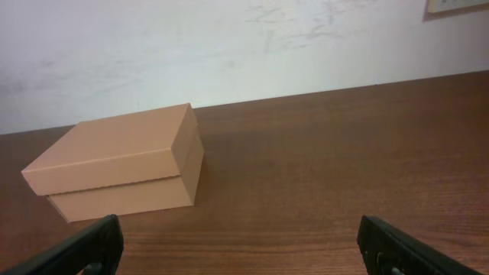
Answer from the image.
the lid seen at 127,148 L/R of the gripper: left
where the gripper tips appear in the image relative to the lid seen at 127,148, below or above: below
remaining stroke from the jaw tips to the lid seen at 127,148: 0.20 m
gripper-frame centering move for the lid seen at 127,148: 0.14 m to the left, 0.07 m down
